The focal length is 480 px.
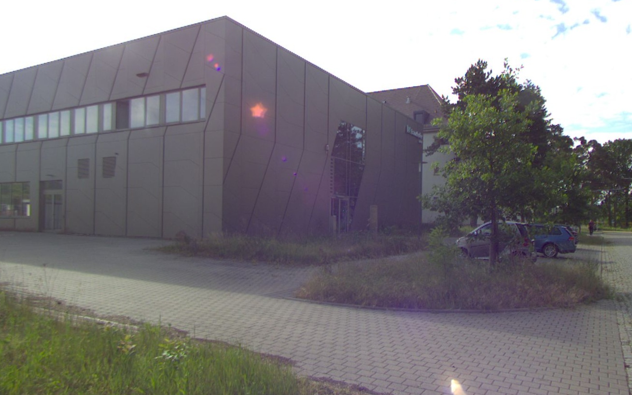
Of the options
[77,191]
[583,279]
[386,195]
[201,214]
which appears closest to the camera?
[583,279]

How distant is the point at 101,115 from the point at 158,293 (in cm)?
2096

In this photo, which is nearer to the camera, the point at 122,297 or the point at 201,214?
the point at 122,297

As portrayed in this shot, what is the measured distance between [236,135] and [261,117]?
2.23 metres

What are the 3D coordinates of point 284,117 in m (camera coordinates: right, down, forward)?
(-1.67, -4.10, 25.80)

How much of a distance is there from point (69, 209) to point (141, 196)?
6181 millimetres

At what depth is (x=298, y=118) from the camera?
27.0m

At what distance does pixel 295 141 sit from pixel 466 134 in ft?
47.2

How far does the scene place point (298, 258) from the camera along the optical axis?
14527mm

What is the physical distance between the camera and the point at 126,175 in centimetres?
2519

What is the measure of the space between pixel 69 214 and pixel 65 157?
321 cm

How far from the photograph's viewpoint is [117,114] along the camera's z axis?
29.7 m

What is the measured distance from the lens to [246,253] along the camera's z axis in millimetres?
15543

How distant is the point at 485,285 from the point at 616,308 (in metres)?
2.34

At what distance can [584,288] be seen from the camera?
989 cm

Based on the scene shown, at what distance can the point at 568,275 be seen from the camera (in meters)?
10.8

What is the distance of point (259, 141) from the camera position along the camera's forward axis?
23970 mm

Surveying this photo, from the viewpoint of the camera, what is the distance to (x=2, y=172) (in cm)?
3165

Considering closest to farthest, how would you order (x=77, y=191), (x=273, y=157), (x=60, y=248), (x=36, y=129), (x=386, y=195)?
(x=60, y=248)
(x=273, y=157)
(x=77, y=191)
(x=36, y=129)
(x=386, y=195)

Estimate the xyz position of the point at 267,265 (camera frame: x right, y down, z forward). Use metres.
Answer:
(-1.37, 1.87, 13.65)

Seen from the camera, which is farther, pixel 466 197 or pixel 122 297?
pixel 466 197

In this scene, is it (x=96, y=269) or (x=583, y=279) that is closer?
(x=583, y=279)

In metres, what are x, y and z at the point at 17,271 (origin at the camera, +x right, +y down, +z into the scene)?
(-7.27, 1.73, 11.79)
